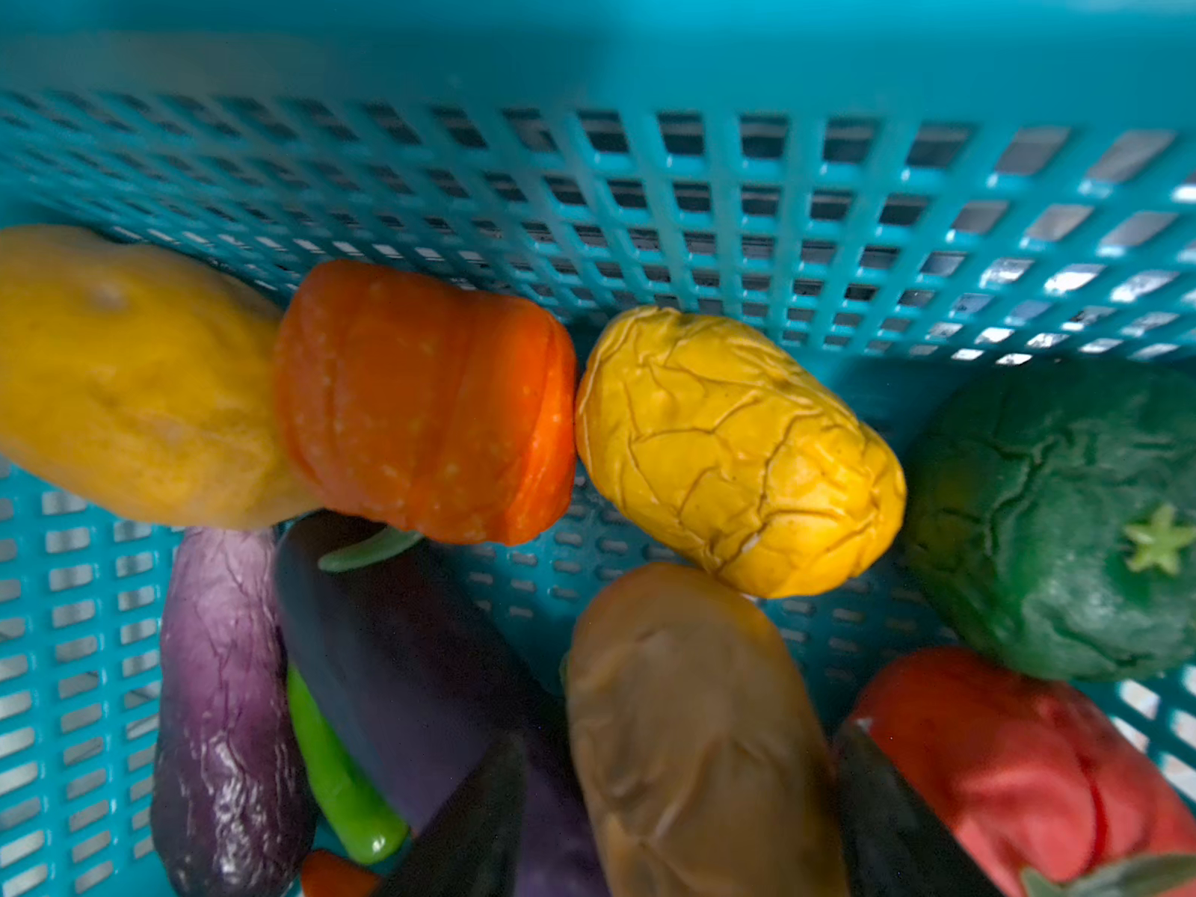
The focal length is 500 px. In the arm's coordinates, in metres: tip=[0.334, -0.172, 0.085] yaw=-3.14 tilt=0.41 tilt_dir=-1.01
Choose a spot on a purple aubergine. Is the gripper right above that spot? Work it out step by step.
Purple aubergine: pixel (422, 686)
Spot straight below the gripper: (664, 756)
Gap right in the image: about -0.070 m
Gap up in the image: about -0.008 m, after correcting for the viewing angle (in raw pixels, the point is above the landing spot)
Image right, in the arm's axes = (cos(yaw), sin(yaw)) = (cos(-3.14), sin(-3.14)) = (-1.000, -0.002)
Image up, in the arm's axes = (-sin(yaw), cos(yaw)) = (0.002, -1.000)
Move = gap right * image right + gap up * image up = -0.070 * (-1.000, -0.002) + (-0.008) * (0.002, -1.000) = (0.070, 0.008) m
Target = tip + move = (0.334, -0.172) + (0.070, 0.008) = (0.404, -0.164) m
Distance to move = sqrt(0.070^2 + 0.008^2) = 0.070 m
Lined up (within 0.02 m)? 0.070 >= 0.02, so no
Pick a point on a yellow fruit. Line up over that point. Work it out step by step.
Yellow fruit: pixel (103, 344)
Spot straight below the gripper: (664, 756)
Gap right in the image: about -0.127 m
Gap up in the image: about 0.073 m
Image right, in the arm's axes = (cos(yaw), sin(yaw)) = (cos(-3.14), sin(-3.14)) = (-1.000, -0.002)
Image up, in the arm's axes = (-sin(yaw), cos(yaw)) = (0.002, -1.000)
Move = gap right * image right + gap up * image up = -0.127 * (-1.000, -0.002) + 0.073 * (0.002, -1.000) = (0.127, -0.073) m
Target = tip + move = (0.334, -0.172) + (0.127, -0.073) = (0.461, -0.245) m
Distance to move = sqrt(0.127^2 + (-0.073)^2) = 0.146 m
Lined up before moving (within 0.02 m)? 0.146 >= 0.02, so no
